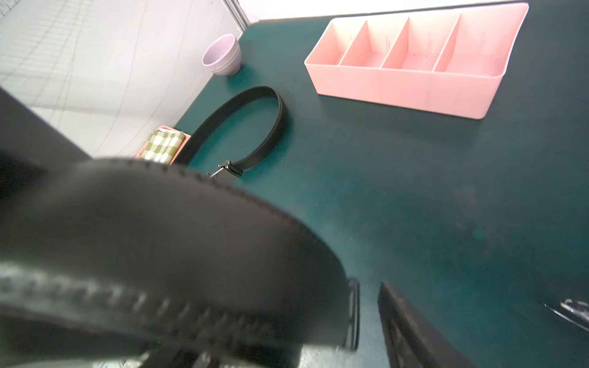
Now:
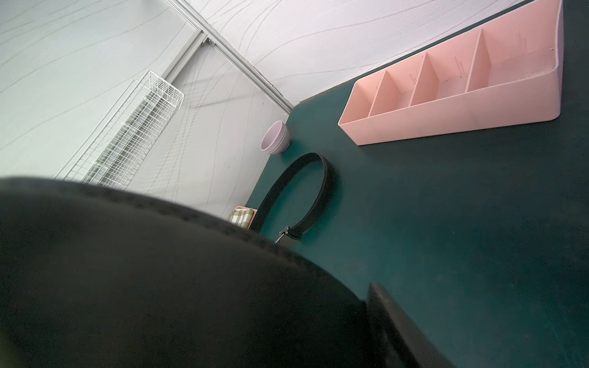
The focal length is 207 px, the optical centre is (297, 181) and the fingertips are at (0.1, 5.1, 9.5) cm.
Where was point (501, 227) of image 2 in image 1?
[419, 194]
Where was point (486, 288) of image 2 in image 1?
[397, 238]
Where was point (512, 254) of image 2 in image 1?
[421, 216]
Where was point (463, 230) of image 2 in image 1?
[392, 192]
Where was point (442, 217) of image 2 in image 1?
[379, 179]
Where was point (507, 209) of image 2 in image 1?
[428, 182]
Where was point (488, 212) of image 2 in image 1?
[414, 181]
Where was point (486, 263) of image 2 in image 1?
[402, 220]
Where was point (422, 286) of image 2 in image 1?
[350, 232]
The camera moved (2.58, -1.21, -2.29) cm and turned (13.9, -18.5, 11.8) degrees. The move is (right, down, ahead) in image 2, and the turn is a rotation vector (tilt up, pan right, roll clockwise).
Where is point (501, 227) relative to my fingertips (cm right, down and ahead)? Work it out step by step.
In image 1: (419, 194)
Lens distortion: small
Without the rotation = (419, 194) rotated by (-13.9, 18.5, -11.8) degrees = (549, 215)
Disparity in x = 549 - 501 = 48 px
Pixels from centre = 549 - 297 = 252 px
Depth = (focal length · move right - pixels from centre · move ahead) / disparity = (207 · 2.58 - 252 · (-2.29)) / 48 = (534.06 - (-577.08)) / 48 = 1111.14 / 48 = 23.1 cm
Right of the camera ≈ 22.8 cm
Down from the camera ≈ 4.8 cm
Offset = (right, down, depth) - fingertips = (22.8, 4.8, 23.1) - (0.1, 5.1, 9.5) = (22.7, -0.3, 13.6) cm
Between the fingers? no
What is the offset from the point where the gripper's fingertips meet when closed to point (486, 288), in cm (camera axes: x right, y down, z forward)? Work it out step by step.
In image 1: (397, 238)
Lens distortion: small
Without the rotation = (397, 238) rotated by (-13.9, 18.5, -11.8) degrees = (540, 283)
Disparity in x = 540 - 486 = 54 px
Pixels from centre = 540 - 297 = 243 px
Depth = (focal length · move right - pixels from centre · move ahead) / disparity = (207 · 2.58 - 243 · (-2.29)) / 54 = (534.06 - (-556.47)) / 54 = 1090.53 / 54 = 20.2 cm
Right of the camera ≈ 18.4 cm
Down from the camera ≈ 9.8 cm
Offset = (right, down, depth) - fingertips = (18.4, 9.8, 20.2) - (0.1, 5.1, 9.5) = (18.3, 4.7, 10.7) cm
Between the fingers? no
